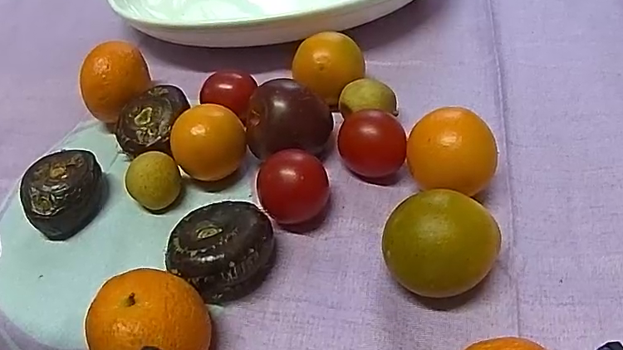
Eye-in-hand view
Input: If the greenish orange @ (440,243) tows the dark plum behind it, which way is the pair heading in the image, left or right?
Output: Right
Input: A bar sliding in from the right side of the image would reach which one last, the greenish orange @ (440,243) or the dark plum?
Output: The dark plum
